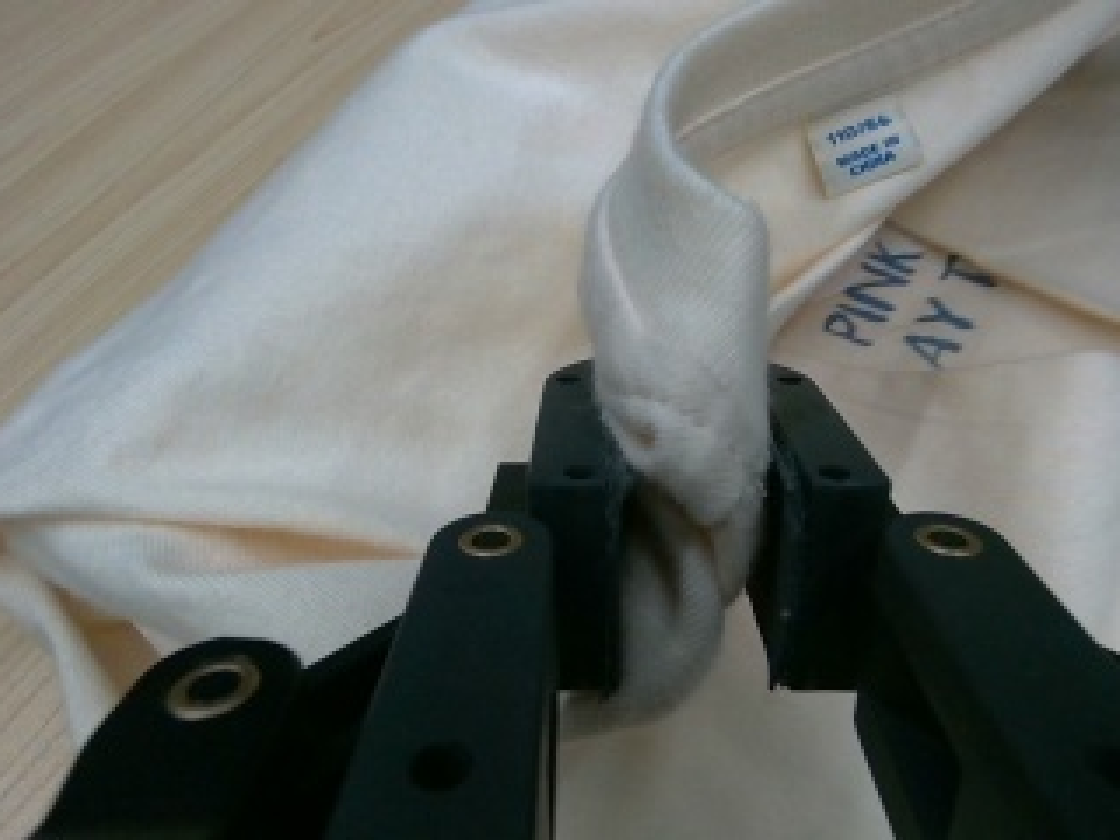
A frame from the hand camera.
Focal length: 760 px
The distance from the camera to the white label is 10 centimeters.
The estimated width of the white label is 1 centimeter.
